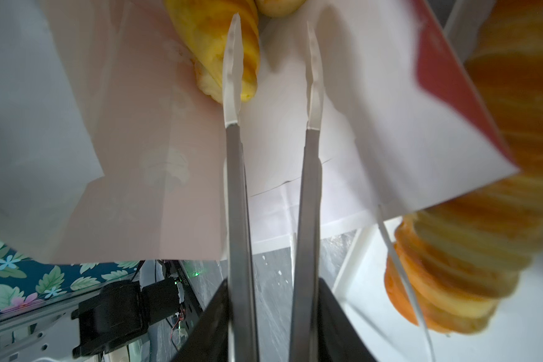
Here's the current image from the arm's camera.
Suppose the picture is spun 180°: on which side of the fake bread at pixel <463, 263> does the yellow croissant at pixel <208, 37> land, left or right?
Right.
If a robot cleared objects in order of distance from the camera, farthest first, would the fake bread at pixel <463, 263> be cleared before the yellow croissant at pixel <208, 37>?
No.
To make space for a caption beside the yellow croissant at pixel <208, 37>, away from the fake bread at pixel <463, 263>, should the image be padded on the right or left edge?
Left.
